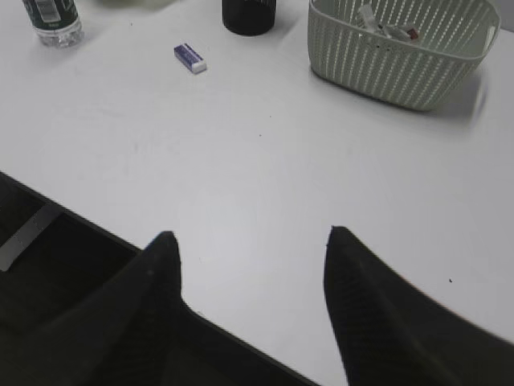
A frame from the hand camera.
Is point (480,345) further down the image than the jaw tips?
Yes.

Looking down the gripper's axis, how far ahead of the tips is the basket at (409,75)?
Around 340 mm forward.

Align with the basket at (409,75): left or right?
Right!

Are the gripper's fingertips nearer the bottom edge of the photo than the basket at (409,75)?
Yes.

